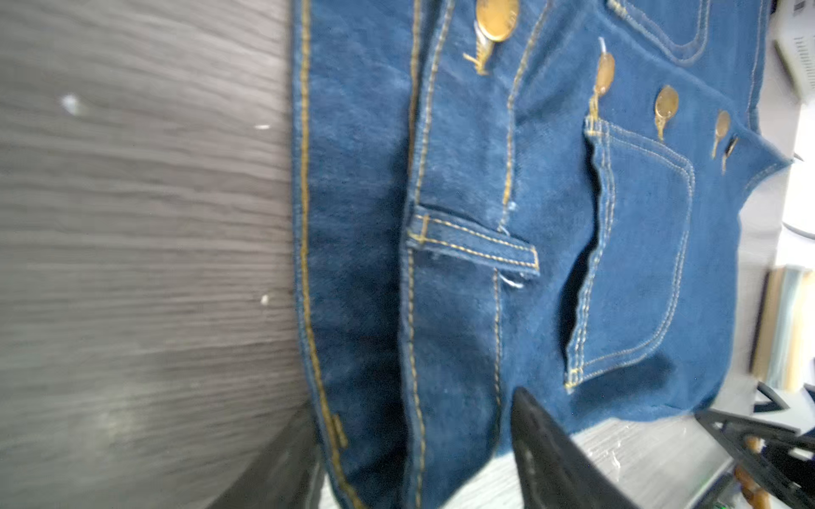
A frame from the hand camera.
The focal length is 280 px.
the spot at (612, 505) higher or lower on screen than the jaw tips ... lower
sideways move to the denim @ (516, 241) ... right: 3.9 cm
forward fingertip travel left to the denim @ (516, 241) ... 3.5 cm
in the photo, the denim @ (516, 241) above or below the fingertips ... above
